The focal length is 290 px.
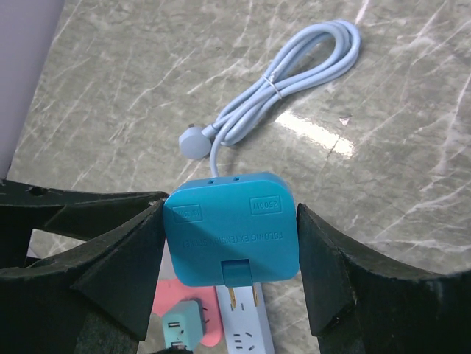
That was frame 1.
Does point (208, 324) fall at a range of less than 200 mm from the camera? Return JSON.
{"answer": false}
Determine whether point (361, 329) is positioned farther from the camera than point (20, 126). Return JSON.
{"answer": false}
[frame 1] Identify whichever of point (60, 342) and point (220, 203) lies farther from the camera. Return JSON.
{"answer": "point (220, 203)"}
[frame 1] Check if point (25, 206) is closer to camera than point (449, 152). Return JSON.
{"answer": true}
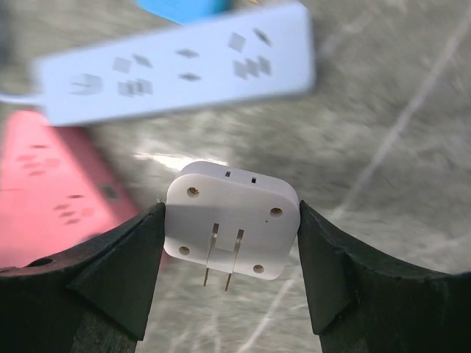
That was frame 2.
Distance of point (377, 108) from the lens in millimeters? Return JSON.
{"answer_mm": 168}
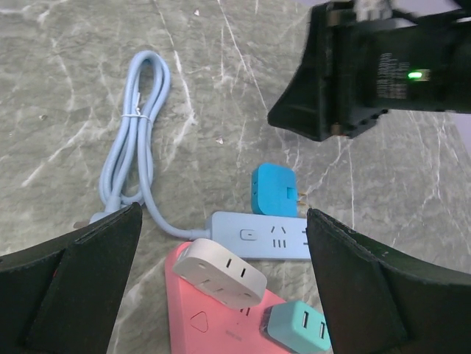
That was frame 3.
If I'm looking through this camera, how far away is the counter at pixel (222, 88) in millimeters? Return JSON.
{"answer_mm": 371}
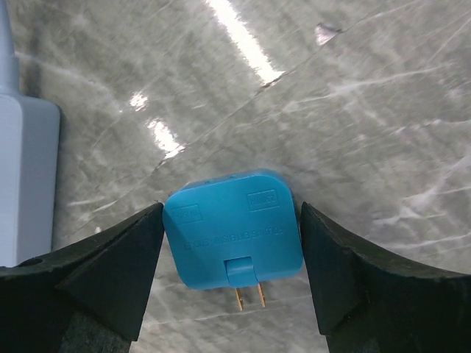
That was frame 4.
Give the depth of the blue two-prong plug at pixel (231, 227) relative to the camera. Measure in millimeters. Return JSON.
{"answer_mm": 137}
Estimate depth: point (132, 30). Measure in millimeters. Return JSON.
{"answer_mm": 143}
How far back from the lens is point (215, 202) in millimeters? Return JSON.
{"answer_mm": 136}
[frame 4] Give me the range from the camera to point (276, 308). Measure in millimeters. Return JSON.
{"answer_mm": 164}
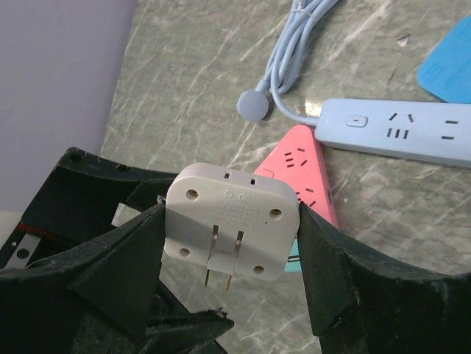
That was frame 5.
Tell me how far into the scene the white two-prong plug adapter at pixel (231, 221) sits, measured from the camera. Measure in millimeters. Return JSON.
{"answer_mm": 138}
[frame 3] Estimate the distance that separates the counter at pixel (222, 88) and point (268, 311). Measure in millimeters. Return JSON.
{"answer_mm": 265}
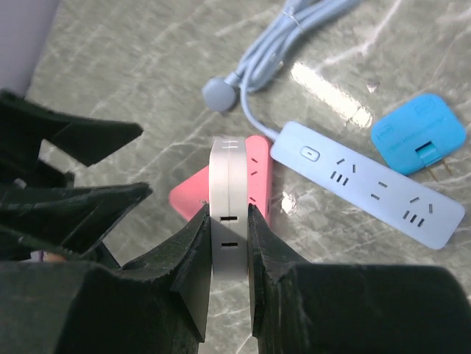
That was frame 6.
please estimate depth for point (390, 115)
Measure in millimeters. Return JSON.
{"answer_mm": 263}
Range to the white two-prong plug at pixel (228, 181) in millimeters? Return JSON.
{"answer_mm": 120}
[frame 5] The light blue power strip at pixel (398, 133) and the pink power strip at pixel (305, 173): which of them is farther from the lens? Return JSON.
{"answer": "pink power strip"}
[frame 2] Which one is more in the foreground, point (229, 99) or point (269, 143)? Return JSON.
{"answer": "point (229, 99)"}
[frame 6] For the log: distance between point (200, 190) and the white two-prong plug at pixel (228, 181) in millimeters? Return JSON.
{"answer_mm": 222}
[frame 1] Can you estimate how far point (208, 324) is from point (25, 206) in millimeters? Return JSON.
{"answer_mm": 224}
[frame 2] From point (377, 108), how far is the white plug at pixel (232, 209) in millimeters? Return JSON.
{"answer_mm": 105}
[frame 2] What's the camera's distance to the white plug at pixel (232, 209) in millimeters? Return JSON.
{"answer_mm": 135}
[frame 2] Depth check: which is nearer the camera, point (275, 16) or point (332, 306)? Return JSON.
{"answer": "point (332, 306)"}
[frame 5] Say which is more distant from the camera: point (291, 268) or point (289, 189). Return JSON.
{"answer": "point (291, 268)"}
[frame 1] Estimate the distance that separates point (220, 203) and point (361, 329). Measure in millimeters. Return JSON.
{"answer_mm": 79}
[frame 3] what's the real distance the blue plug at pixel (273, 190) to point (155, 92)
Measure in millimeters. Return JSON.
{"answer_mm": 169}
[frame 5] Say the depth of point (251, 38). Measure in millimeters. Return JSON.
{"answer_mm": 379}
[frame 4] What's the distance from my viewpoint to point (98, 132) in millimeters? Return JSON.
{"answer_mm": 155}
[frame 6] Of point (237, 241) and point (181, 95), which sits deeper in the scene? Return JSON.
{"answer": "point (181, 95)"}
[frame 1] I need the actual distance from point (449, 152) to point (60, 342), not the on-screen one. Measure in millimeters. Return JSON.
{"answer_mm": 297}
